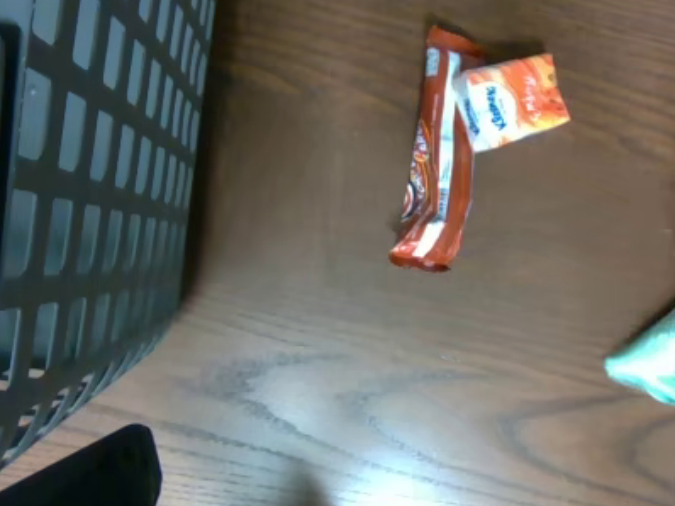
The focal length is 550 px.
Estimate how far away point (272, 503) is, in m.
0.401
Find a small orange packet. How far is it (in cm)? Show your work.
Location: (511, 107)
Edges: (500, 64), (521, 138)
Apparent size = sqrt((521 - 500)**2 + (138 - 64)**2) = 77 px
True size ~ 5.0 cm
Depth = focal length * true size / apparent size = 550 * 5.0 / 77 = 35.7 cm
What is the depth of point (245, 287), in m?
0.399
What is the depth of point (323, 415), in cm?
40.3
